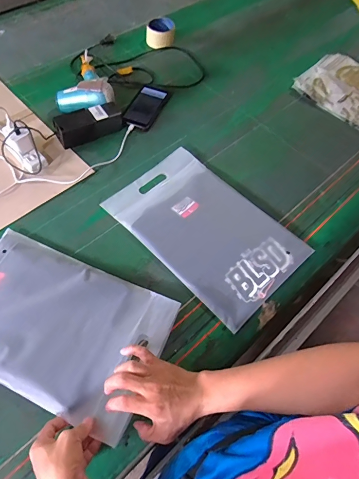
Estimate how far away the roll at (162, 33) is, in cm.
105.7
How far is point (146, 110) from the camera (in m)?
0.893
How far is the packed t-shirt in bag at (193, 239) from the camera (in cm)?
71.7
